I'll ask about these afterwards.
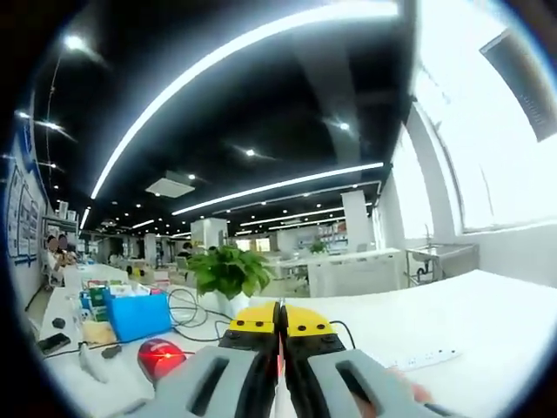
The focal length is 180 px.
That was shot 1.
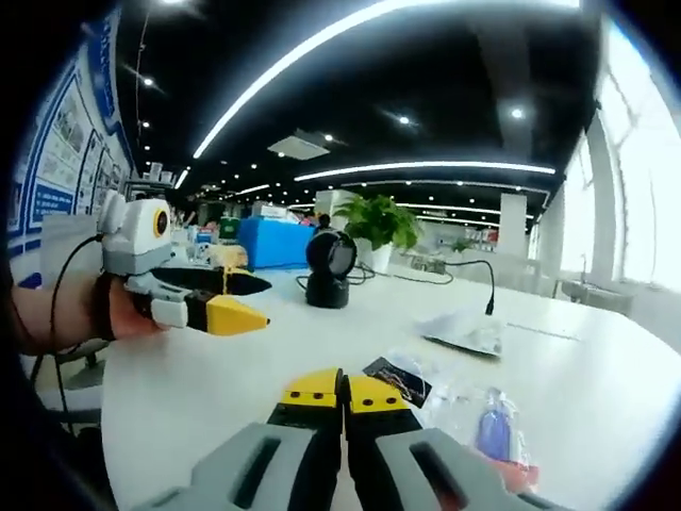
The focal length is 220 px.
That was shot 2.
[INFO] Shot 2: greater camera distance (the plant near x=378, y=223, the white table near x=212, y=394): the plant
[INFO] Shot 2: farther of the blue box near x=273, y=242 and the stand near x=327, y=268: the blue box
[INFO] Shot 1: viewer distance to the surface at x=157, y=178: 3.14 metres
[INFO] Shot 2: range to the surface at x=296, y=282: 0.55 metres
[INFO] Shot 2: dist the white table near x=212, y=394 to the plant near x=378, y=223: 0.79 metres
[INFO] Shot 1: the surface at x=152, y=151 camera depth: 2.50 metres
